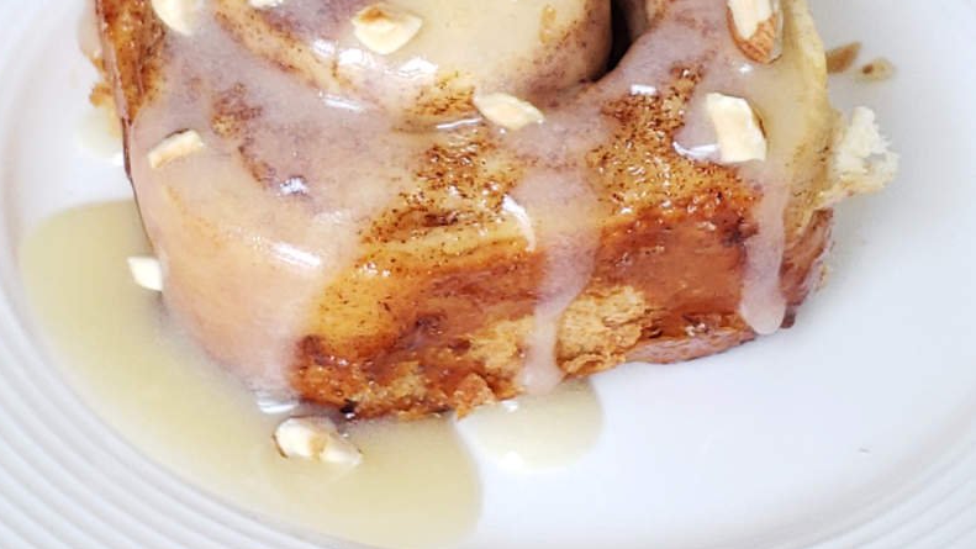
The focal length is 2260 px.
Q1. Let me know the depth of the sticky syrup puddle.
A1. Measured from the camera, the sticky syrup puddle is 26.6 cm away.

